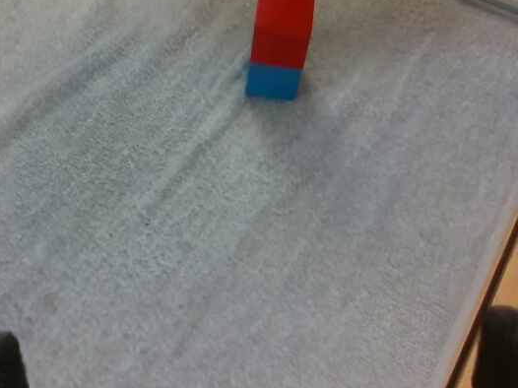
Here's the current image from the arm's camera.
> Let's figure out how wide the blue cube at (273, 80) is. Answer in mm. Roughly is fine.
Maybe 38 mm.
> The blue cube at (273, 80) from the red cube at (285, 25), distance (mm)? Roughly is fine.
roughly 49 mm
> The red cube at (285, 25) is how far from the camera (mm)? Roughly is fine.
I'd estimate 407 mm.
